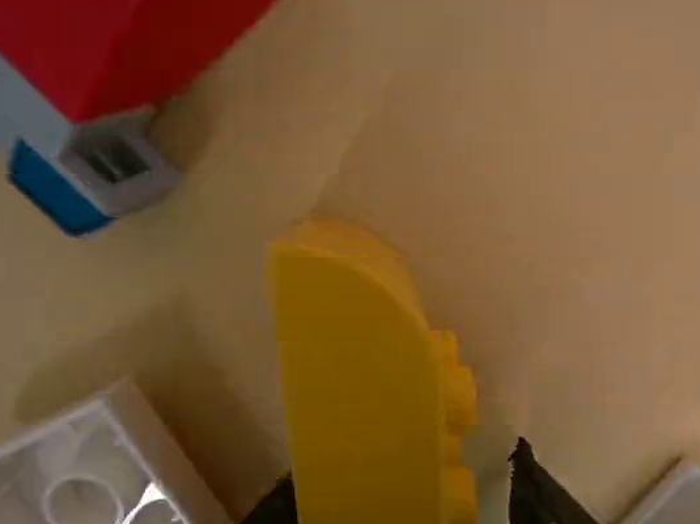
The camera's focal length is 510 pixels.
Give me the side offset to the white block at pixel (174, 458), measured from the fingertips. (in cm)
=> left: 4.4
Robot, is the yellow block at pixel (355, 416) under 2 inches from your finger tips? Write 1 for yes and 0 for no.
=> 1
